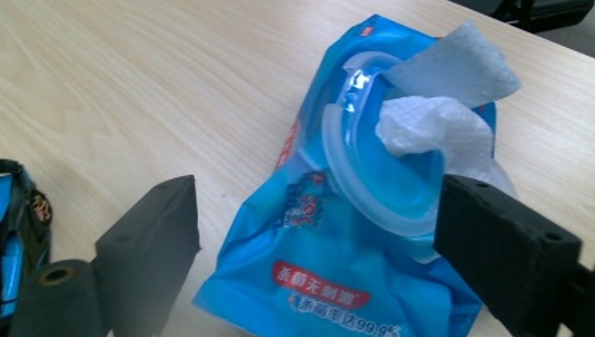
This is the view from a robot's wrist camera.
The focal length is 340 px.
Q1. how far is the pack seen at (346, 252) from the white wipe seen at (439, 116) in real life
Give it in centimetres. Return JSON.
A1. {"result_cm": 7.3}

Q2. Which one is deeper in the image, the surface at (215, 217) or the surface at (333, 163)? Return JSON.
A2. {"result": "surface at (215, 217)"}

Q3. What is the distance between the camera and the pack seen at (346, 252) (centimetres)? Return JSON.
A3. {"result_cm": 15.5}

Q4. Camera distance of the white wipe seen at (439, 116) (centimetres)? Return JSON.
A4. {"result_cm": 14.9}

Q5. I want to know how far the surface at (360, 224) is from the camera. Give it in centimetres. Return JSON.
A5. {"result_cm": 14.8}

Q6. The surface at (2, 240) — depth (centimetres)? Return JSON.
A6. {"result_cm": 17.0}

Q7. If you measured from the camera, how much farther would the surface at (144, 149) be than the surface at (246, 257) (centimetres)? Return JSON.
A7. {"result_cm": 8.8}

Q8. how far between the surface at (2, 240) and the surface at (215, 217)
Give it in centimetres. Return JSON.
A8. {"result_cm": 11.3}

